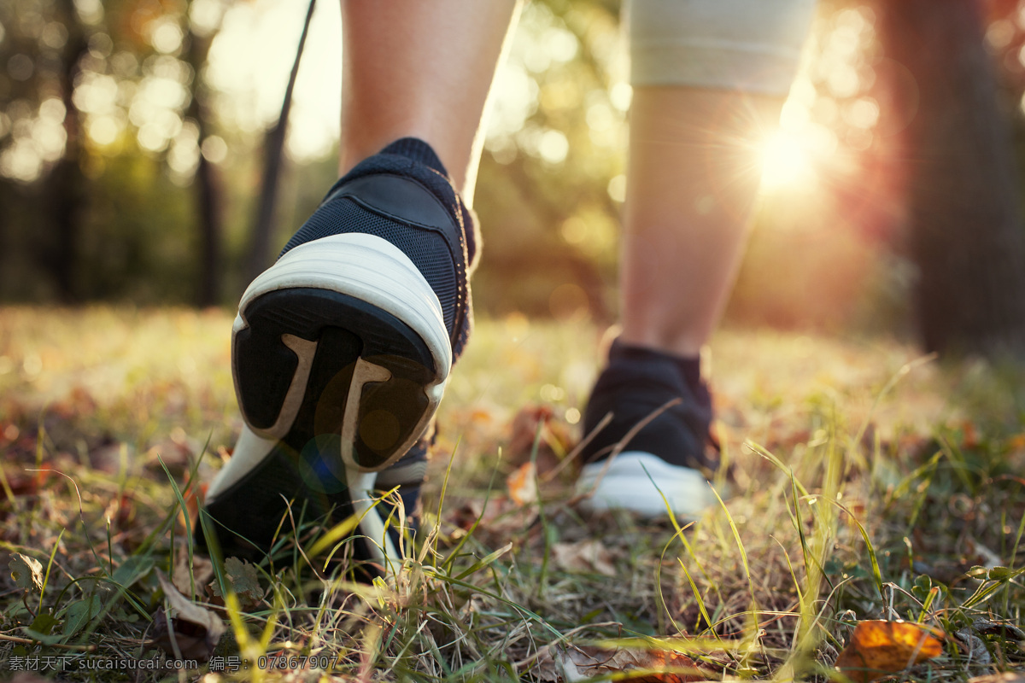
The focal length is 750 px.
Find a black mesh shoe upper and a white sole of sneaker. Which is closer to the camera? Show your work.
Black mesh shoe upper: pixel (408, 222), depth ≈ 33.2 cm
White sole of sneaker: pixel (363, 317), depth ≈ 29.1 cm
Compare the depths: 29.1 < 33.2
Answer: white sole of sneaker
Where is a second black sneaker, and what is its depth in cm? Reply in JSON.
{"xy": [347, 356], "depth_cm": 30.5}
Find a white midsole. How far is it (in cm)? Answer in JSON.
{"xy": [364, 283], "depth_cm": 29.2}
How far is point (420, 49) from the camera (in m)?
0.37
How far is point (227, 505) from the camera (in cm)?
35.4
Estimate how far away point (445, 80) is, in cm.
37.4
